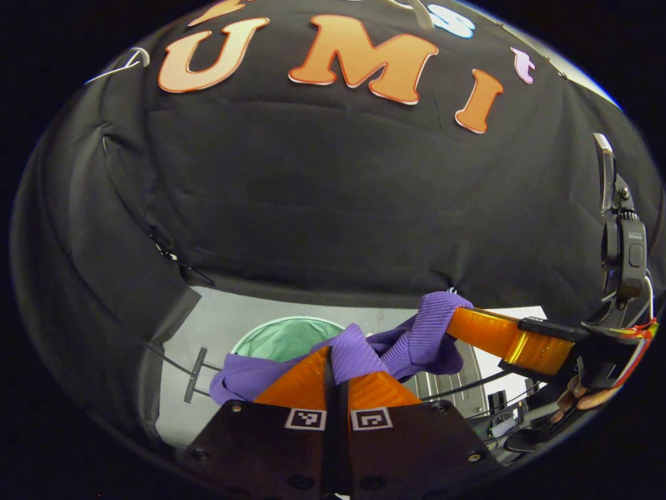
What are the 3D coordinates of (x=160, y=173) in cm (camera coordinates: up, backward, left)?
(22.7, -41.4, 45.0)

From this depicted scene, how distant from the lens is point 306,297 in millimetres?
727

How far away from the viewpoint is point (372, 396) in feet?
0.28

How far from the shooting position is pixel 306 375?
0.11 m

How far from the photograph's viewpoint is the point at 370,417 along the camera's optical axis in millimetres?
64

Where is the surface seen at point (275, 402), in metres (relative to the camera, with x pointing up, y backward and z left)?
(-0.080, -0.078, 0.028)

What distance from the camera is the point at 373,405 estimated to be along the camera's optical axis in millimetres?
78

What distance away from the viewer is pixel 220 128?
0.36 meters

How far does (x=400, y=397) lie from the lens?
0.271 feet

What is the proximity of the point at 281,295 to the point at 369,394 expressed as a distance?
2.194 ft

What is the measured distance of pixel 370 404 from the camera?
80 mm

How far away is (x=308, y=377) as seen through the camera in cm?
10.4

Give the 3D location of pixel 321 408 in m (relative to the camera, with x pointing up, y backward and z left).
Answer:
(-0.079, -0.074, 0.006)
